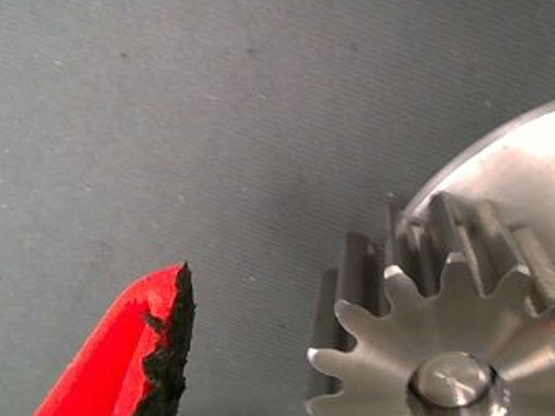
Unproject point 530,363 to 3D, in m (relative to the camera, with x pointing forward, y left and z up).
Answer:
(0.099, -0.039, -0.024)

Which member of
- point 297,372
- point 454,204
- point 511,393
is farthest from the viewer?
point 297,372

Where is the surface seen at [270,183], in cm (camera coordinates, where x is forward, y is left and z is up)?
(14.3, 0.1, 0.6)

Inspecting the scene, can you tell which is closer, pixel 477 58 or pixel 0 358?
pixel 477 58

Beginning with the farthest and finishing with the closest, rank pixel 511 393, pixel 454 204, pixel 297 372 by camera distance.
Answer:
1. pixel 297 372
2. pixel 454 204
3. pixel 511 393

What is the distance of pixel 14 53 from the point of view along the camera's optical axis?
0.140 meters

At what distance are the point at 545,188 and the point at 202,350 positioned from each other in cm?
8.9

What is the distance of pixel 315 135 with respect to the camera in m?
0.137

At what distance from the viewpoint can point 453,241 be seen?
0.098m

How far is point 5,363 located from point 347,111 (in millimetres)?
110

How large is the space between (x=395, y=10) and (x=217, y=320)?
0.083m

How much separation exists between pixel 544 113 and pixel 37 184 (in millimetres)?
112

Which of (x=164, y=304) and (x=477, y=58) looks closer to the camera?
(x=164, y=304)

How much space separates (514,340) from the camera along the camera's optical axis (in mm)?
98

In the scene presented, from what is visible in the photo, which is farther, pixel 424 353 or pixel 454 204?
pixel 454 204

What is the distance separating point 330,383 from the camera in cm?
10.9

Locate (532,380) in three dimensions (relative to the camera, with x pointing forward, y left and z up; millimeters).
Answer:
(100, -40, -27)

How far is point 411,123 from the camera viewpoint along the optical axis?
0.436 ft

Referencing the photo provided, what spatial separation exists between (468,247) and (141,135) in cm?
7.7

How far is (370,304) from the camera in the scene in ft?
0.327

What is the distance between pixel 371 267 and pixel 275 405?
0.070 metres

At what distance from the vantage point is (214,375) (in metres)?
0.165

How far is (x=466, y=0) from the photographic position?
122mm
